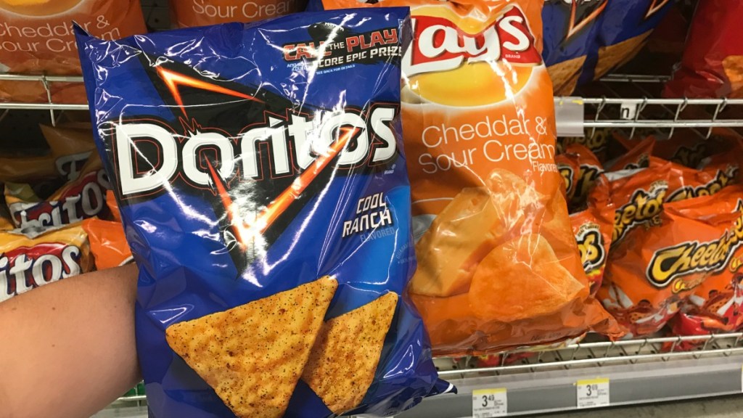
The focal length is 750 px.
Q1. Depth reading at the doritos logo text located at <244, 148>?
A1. 58.0 cm.

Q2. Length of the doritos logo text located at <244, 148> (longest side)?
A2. 21.6 cm.

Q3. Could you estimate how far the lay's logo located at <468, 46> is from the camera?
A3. 69.3 cm.

